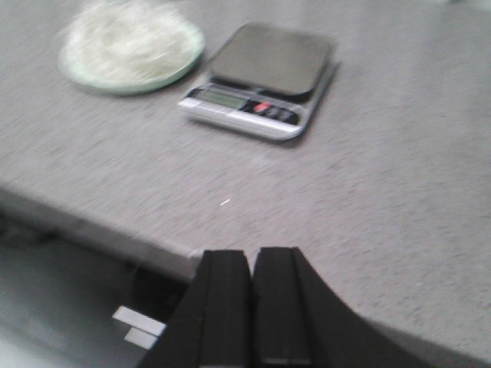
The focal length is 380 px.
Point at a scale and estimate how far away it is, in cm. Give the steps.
Location: (268, 78)
Edge pixels: (210, 65), (323, 94)
Span in the image = √((323 − 210)² + (94 − 65)²) = 117 px
Actual span ≈ 14.3 cm
Distance = focal length × actual span ÷ span in the image = 380 × 14.3 ÷ 117 = 46.4 cm
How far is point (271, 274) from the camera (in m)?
0.10
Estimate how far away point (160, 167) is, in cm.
39.5
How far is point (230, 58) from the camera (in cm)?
47.9
